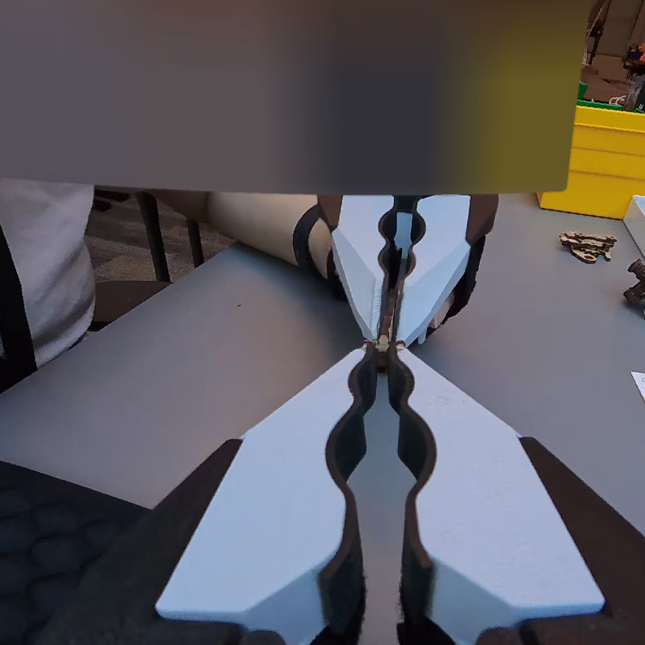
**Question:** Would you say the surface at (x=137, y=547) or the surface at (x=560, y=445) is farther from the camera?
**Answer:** the surface at (x=560, y=445)

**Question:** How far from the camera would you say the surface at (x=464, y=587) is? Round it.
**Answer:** 6 centimeters

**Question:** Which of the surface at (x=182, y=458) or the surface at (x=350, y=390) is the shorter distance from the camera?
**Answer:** the surface at (x=350, y=390)

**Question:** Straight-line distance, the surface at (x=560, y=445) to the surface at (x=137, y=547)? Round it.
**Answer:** 23 centimeters

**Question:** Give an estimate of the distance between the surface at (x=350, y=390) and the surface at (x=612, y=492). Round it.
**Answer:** 18 centimeters

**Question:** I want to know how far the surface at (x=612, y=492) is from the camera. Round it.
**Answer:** 20 centimeters

